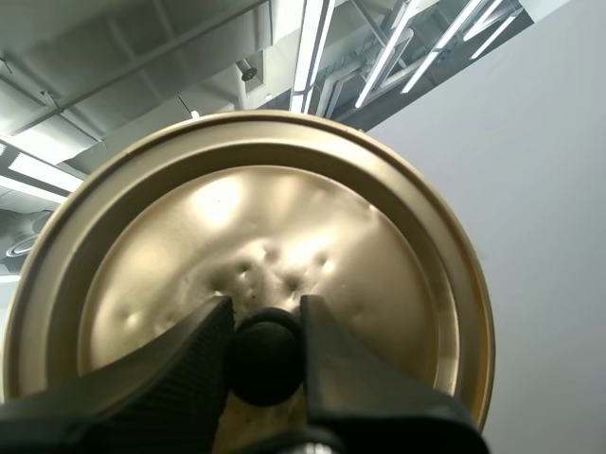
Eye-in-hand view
Query: I want to know how far pixel x=269, y=37 is from the camera. Use meters.
Result: 2.388 m
Query: Tell me how far it is between pixel x=589, y=313 and pixel x=269, y=37. Use meters.
Result: 2.423 m
Query: Tell me the distance from the viewpoint to pixel x=546, y=266. Use meters.
Result: 0.475 m
Query: what is distance of pixel x=545, y=258 to the camera
Use meters.
Result: 0.476 m
Query: How far back from the lens is pixel x=205, y=67? Use meters.
Result: 2.301 m
Query: What's the distance to pixel x=589, y=313 from the camera position? Use meters.
Result: 0.474 m
Query: What depth would a depth sensor at the camera report for pixel x=476, y=120? Use meters.
Result: 0.489 m
